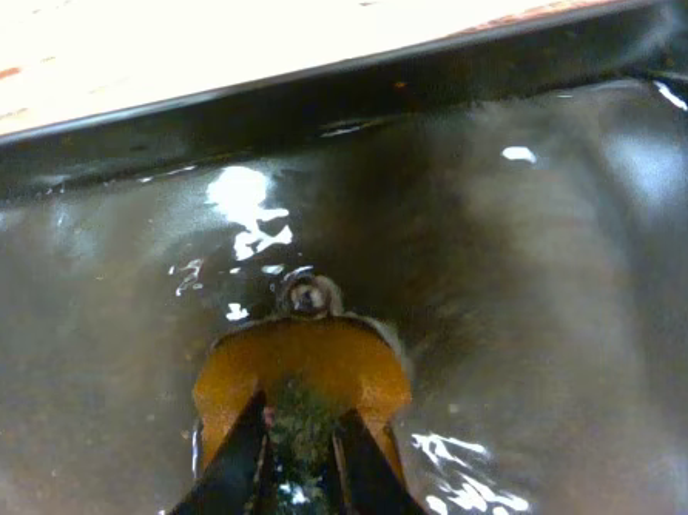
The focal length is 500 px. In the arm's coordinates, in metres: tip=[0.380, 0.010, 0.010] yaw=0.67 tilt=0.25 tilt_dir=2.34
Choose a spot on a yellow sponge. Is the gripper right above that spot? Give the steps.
Yellow sponge: pixel (300, 367)
Spot straight below the gripper: (296, 419)
Gap right in the image ≈ 0.001 m
Gap up in the image ≈ 0.013 m
Image right, in the arm's axes = (cos(yaw), sin(yaw)) = (cos(0.67), sin(0.67)) = (0.784, 0.621)
Image up, in the arm's axes = (-sin(yaw), cos(yaw)) = (-0.621, 0.784)
Move = gap right × image right + gap up × image up = 0.001 × (0.784, 0.621) + 0.013 × (-0.621, 0.784) = (-0.007, 0.011) m
Goal = tip + move = (0.380, 0.010) + (-0.007, 0.011) = (0.373, 0.021) m
Distance to move = √((-0.007)² + 0.011²) = 0.013 m
Lined up (within 0.02 m)? 0.013 < 0.02, so yes
